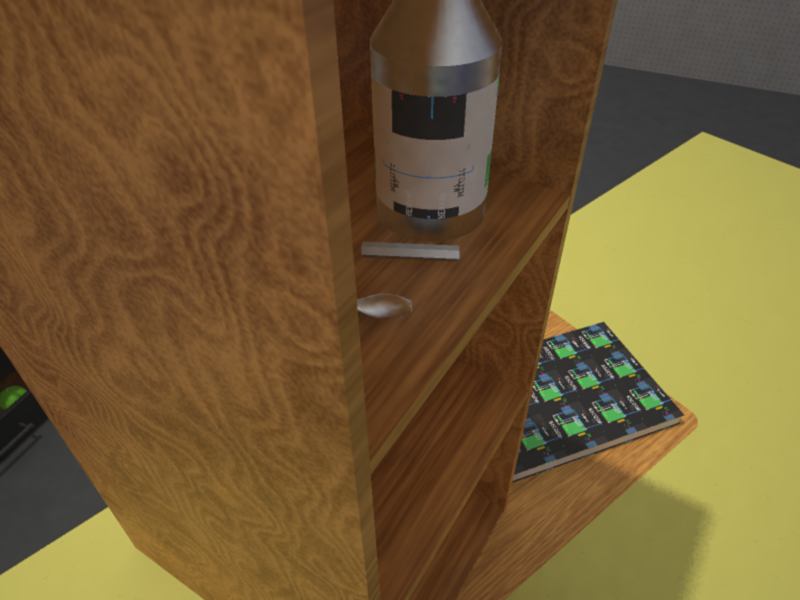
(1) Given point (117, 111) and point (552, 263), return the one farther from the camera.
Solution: Point (552, 263)
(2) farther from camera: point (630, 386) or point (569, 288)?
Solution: Point (569, 288)
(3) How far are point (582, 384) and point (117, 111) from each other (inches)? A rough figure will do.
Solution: 26 in
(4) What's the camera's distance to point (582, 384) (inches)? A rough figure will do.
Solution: 29 in
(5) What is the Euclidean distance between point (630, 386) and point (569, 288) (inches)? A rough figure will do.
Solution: 8 in
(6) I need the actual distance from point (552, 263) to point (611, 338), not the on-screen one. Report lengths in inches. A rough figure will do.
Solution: 17 in
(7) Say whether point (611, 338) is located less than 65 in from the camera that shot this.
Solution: Yes
